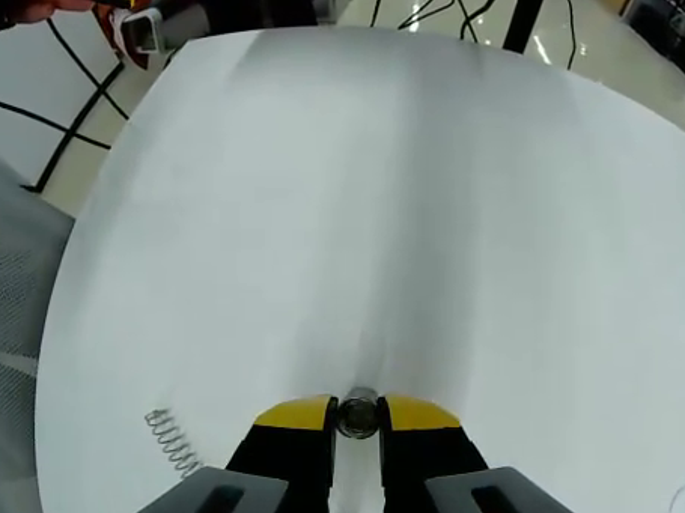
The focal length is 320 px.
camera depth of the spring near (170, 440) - 15 cm
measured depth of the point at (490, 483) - 5 cm
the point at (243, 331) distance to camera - 17 cm
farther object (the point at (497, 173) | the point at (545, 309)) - the point at (497, 173)
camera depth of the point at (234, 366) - 17 cm
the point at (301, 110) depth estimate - 23 cm
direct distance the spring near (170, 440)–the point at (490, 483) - 18 cm
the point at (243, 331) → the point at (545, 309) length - 18 cm
